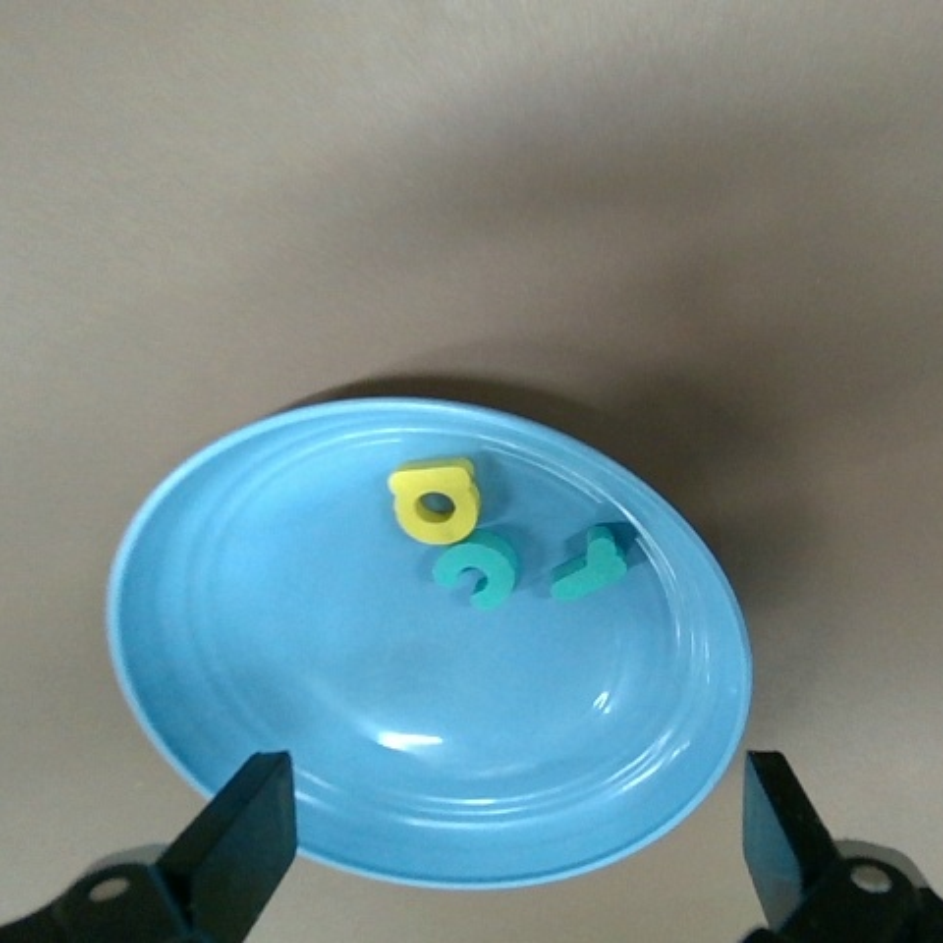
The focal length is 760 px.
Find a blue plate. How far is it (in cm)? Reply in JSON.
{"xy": [427, 769], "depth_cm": 27.8}
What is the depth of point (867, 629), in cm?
25.0
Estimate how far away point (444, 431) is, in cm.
20.7
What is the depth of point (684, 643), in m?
0.240
